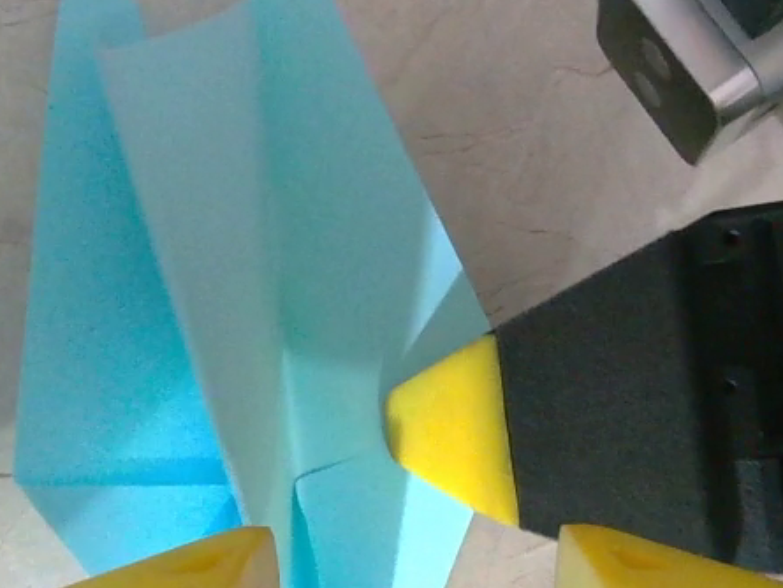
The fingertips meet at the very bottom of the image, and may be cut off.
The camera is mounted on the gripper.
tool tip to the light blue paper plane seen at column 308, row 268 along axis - 68 millimeters
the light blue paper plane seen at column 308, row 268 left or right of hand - Left
